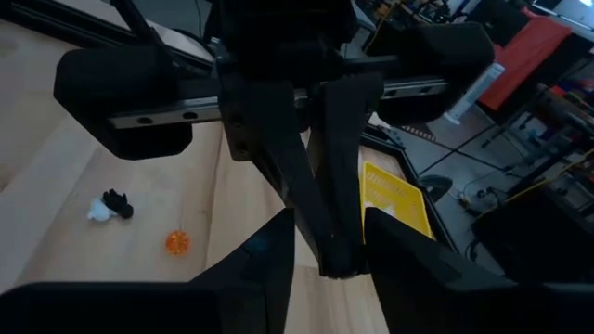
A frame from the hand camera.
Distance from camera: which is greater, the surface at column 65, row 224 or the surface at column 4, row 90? surface at column 4, row 90
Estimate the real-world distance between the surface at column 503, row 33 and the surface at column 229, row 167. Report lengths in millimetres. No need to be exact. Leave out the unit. 4545
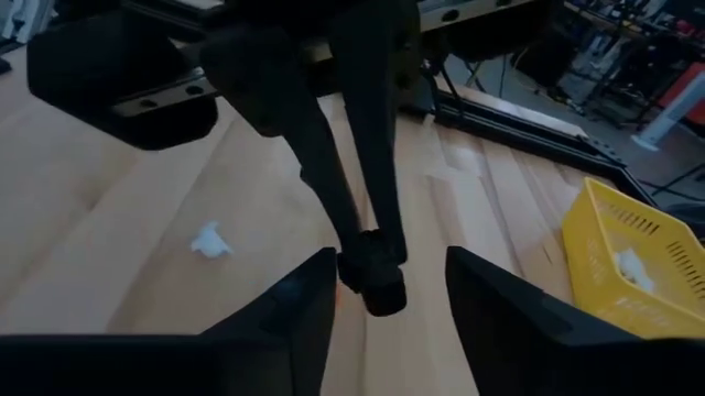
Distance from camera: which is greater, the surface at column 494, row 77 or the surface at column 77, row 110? surface at column 494, row 77
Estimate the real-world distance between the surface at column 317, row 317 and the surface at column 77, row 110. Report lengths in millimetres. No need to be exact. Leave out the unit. 113
